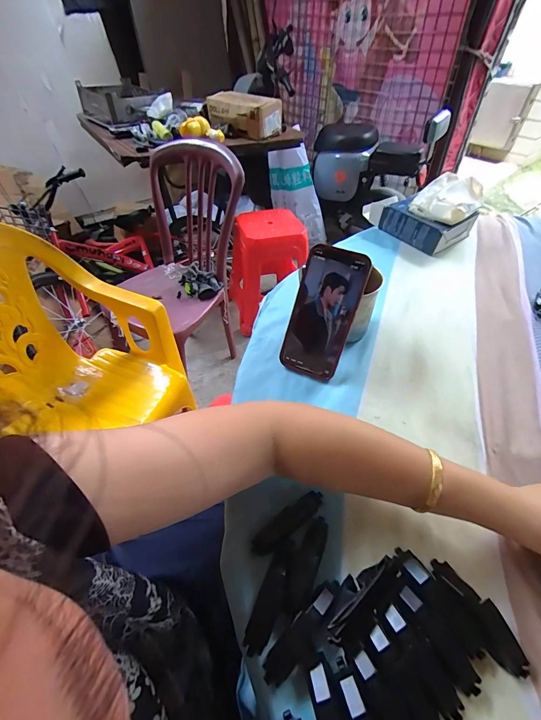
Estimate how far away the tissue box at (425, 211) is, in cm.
66.6
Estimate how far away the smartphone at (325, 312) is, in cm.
40.3
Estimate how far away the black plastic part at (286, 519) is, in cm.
30.0
